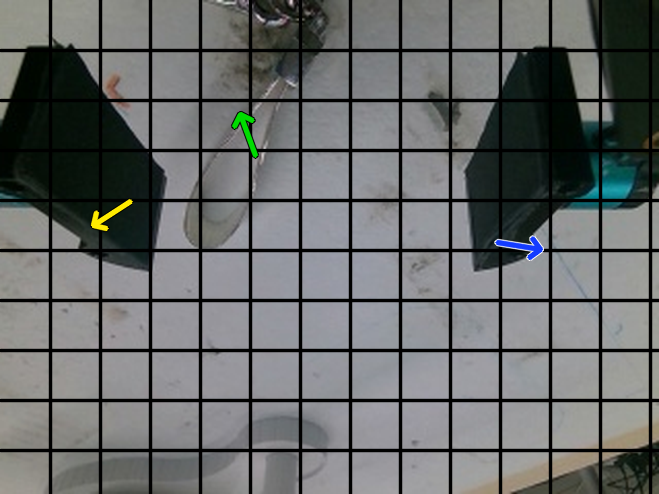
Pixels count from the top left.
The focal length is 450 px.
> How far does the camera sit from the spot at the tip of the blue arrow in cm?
20.2
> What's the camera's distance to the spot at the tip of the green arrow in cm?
16.3
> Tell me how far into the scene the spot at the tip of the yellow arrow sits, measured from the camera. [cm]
8.5
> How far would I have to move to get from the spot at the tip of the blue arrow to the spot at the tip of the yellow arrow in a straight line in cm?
18.3
